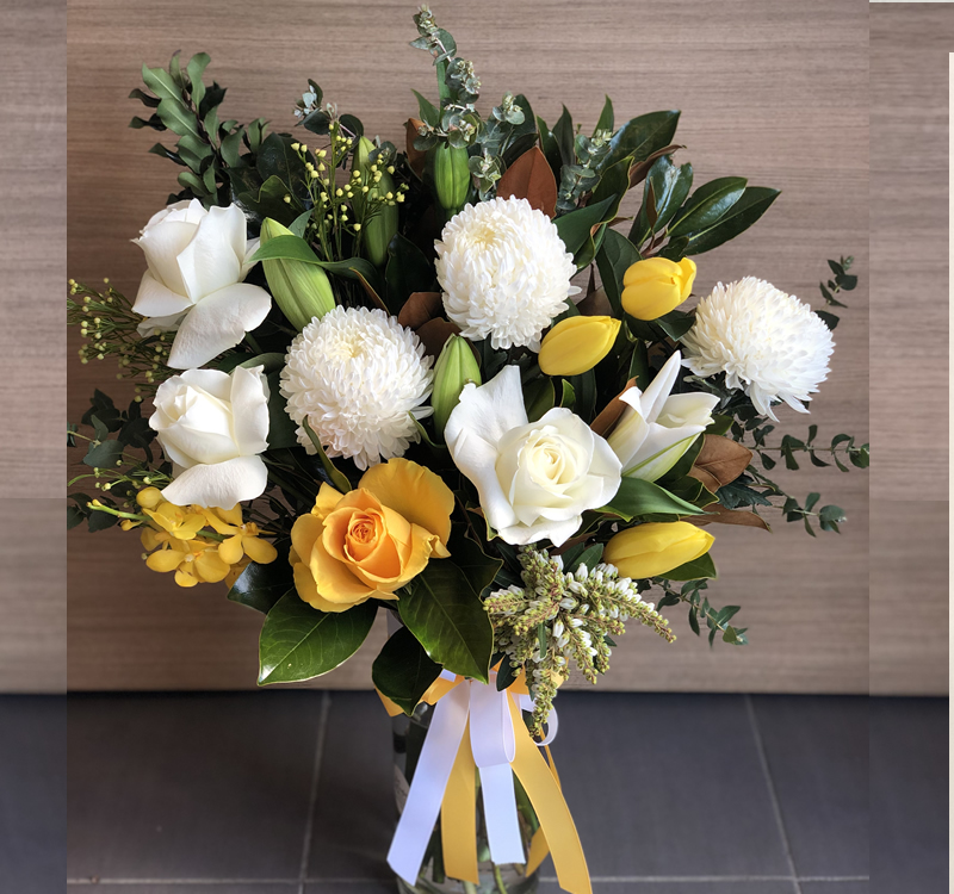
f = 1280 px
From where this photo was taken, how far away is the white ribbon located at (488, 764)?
40.2 inches.
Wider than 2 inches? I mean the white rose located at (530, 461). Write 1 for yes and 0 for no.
1
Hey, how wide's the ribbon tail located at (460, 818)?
1.1 inches.
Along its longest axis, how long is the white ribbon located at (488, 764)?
7.1 inches.
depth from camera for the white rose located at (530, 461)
31.8 inches.
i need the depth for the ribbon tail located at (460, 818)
41.0 inches.
